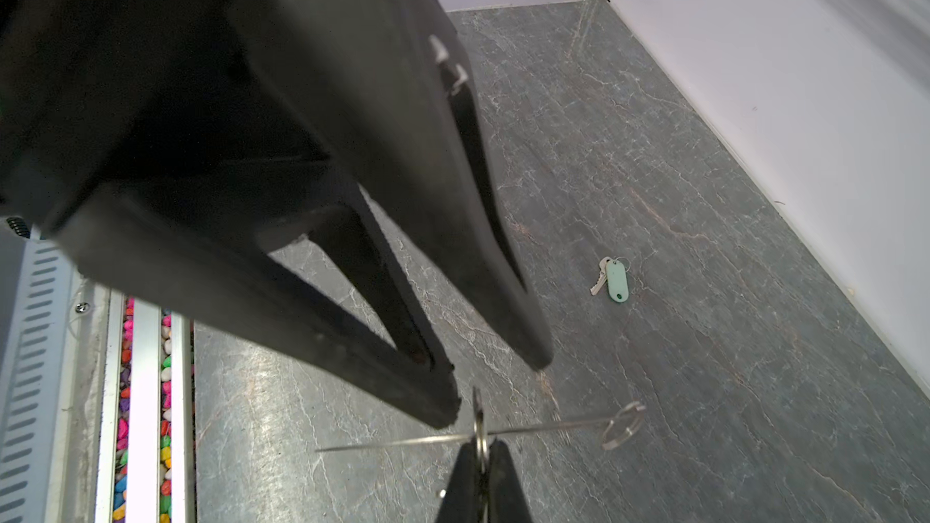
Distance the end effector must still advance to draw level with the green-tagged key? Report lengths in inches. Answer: Along the tool axis, the green-tagged key sits beyond the tool tip by 11.8 inches.
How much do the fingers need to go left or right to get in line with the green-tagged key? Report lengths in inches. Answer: The arm's lateral step to align the jaws with the green-tagged key is 6.1 inches right.
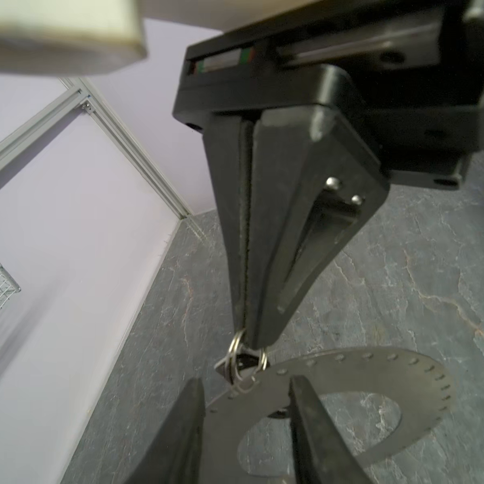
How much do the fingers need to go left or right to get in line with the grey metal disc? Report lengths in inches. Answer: The arm's lateral step to align the jaws with the grey metal disc is 0.3 inches right.
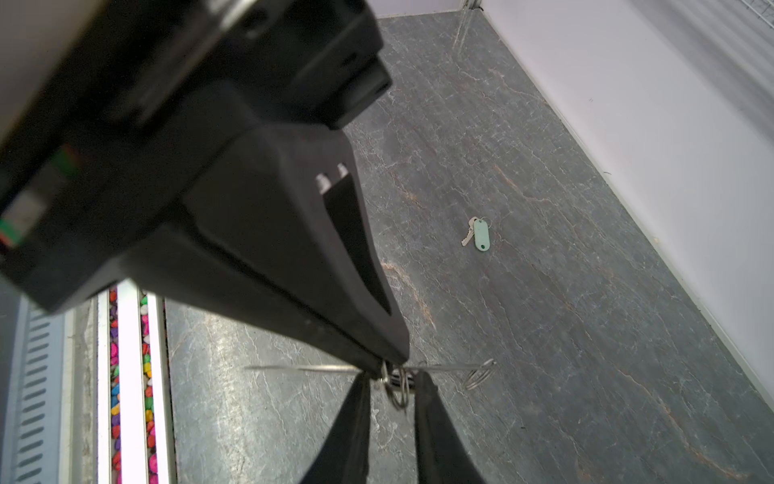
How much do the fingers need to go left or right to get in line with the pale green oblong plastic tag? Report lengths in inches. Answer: The arm's lateral step to align the jaws with the pale green oblong plastic tag is 5.4 inches right.
